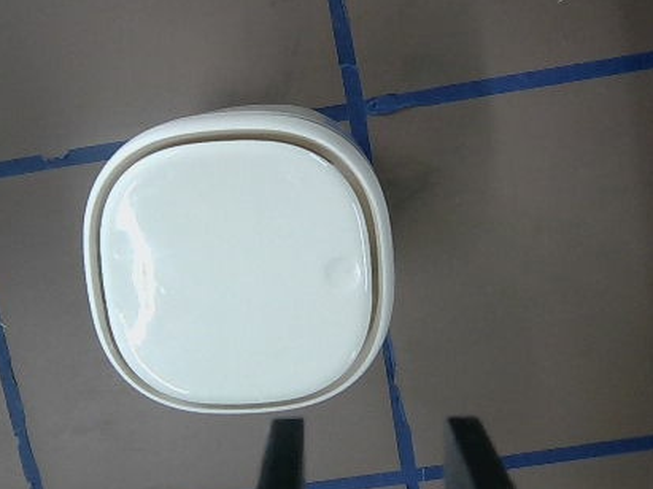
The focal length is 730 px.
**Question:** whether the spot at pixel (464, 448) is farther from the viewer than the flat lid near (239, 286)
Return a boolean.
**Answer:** false

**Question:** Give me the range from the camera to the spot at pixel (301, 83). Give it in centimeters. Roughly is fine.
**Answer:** 42 cm

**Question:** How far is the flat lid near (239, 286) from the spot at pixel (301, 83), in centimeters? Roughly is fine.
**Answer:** 16 cm

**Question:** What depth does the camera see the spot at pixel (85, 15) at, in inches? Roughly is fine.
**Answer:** 16 in

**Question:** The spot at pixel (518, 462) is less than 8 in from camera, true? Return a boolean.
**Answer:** false

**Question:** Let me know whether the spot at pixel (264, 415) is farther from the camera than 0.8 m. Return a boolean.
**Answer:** false

